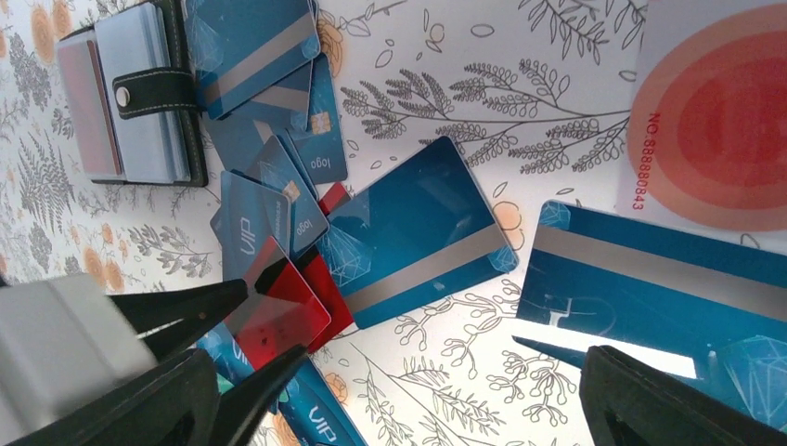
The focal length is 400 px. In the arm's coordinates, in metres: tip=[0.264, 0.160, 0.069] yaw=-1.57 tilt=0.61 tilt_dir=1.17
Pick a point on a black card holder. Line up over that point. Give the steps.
Black card holder: at (160, 87)
Where the gripper would land: (497, 287)
Gap right in the image ≈ -0.170 m
Gap up in the image ≈ 0.081 m
Image right, in the arm's axes = (cos(yaw), sin(yaw)) = (cos(-1.57), sin(-1.57)) = (0.001, -1.000)
Image up, in the arm's axes = (-sin(yaw), cos(yaw)) = (1.000, 0.001)
Move = gap right · image right + gap up · image up = -0.170 · (0.001, -1.000) + 0.081 · (1.000, 0.001) = (0.081, 0.170) m
New position = tip + move = (0.264, 0.160) + (0.081, 0.170) = (0.345, 0.330) m
Distance to move = √(0.081² + 0.170²) = 0.188 m
Lined up already (within 0.02 m)? 0.188 ≥ 0.02, so no
